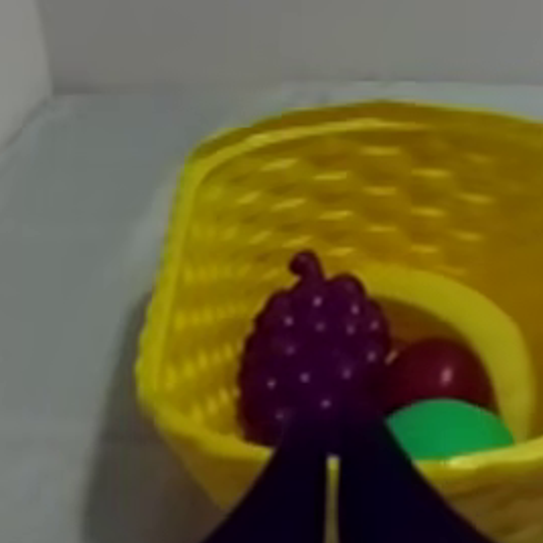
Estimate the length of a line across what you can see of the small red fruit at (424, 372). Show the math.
Physical size ≈ 4.5 cm
Edge pixels: (385, 372), (487, 372)
Size in the image = 487 - 385 = 102 px
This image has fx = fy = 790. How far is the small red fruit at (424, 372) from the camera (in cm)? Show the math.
Distance from the camera = focal length * physical size / size in the image = 790 * 4.5 / 102 = 34.9 cm
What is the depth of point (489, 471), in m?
0.213
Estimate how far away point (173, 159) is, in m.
0.617
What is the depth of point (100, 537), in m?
0.333
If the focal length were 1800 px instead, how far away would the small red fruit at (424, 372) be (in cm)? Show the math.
Distance from the camera = focal length * physical size / size in the image = 1800 * 4.5 / 102 = 79.4 cm
